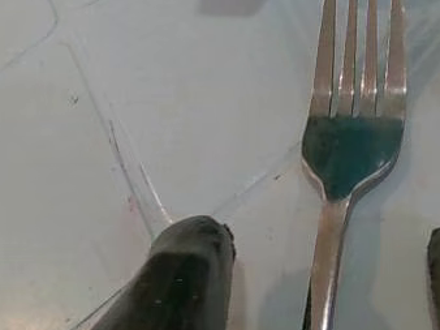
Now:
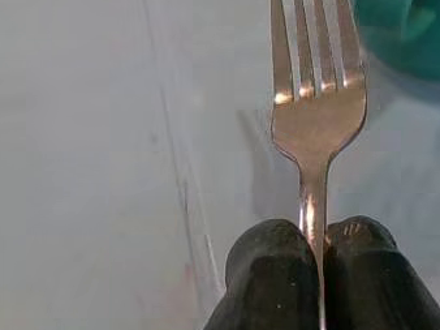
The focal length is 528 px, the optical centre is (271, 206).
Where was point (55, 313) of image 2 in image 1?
[32, 282]
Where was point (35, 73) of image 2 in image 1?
out of view
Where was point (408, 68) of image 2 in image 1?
out of view
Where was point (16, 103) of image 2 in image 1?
out of view
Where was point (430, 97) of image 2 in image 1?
out of view
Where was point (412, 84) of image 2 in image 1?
out of view
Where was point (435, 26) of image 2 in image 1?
out of view
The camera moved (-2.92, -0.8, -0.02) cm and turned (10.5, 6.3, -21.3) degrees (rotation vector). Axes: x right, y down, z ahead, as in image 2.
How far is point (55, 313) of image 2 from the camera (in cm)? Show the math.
Match in image 1: (32, 282)
Lens distortion: small
Corrected for the turn = (32, 282) rotated by (-10.5, -6.3, 21.3) degrees = (-81, 276)
Shift in x = -81 - 55 = -136 px
Pixels from centre = -81 - 271 = -352 px
Depth = (focal length * move right - pixels from centre * move ahead) / shift = (528 * (-2.92) - (-352) * (-0.02)) / (-136) = (-1541.76 - 7.04) / (-136) = -1548.8 / (-136) = 11.4 cm
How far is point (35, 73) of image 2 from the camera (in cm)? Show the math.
Match in image 1: out of view, so can't triangulate
Estimated depth ~ 17.5 cm
